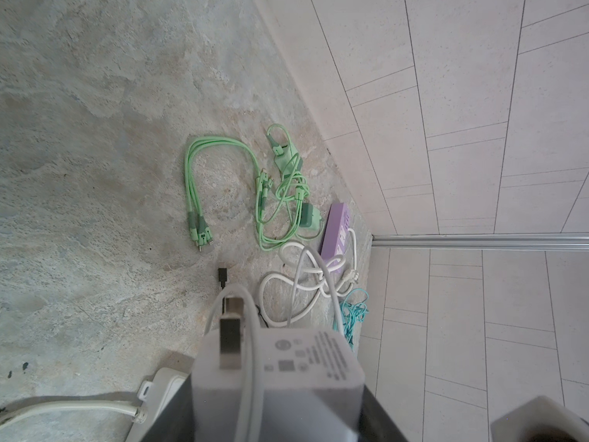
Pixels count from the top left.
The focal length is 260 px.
**Question:** Order the spot at pixel (114,170) and the spot at pixel (250,344) by distance to the camera: which is closest?
**Answer:** the spot at pixel (250,344)

**Question:** The spot at pixel (208,395) further away than the spot at pixel (292,245)? Return a boolean.
**Answer:** False

**Question:** what is distance of the spot at pixel (174,402) to the camera
Answer in centimetres.
**Answer:** That's 6.8 centimeters.

